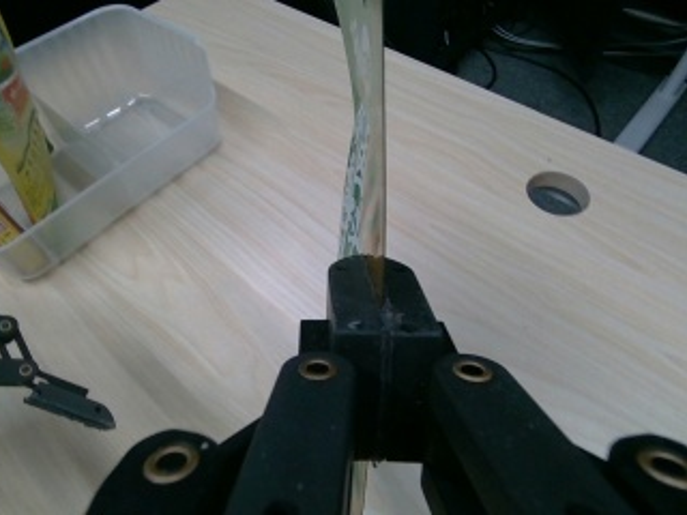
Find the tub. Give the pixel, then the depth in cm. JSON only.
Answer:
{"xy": [153, 106], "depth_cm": 47.0}

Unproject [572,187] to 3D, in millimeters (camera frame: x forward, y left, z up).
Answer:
(403, -192, 59)

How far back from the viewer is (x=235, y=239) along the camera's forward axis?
37.2 centimetres

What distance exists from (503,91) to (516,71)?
0.398ft

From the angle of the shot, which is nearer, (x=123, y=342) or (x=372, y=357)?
(x=372, y=357)

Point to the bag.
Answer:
(363,138)

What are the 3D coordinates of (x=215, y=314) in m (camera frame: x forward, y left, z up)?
(0.333, 0.093, -0.041)

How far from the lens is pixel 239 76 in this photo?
0.500m

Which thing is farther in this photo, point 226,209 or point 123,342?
point 226,209

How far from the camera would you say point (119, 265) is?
36.0cm

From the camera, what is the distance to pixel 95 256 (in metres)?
0.365

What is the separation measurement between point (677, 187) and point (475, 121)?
17.2 centimetres

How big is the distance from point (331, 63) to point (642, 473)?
0.513m

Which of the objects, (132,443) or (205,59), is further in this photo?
(205,59)

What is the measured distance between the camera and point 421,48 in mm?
1462

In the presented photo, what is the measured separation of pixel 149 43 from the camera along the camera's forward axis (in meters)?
0.424

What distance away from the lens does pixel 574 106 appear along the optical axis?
1518 mm

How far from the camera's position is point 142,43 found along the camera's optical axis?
43.0cm

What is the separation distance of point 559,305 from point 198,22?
52.0cm
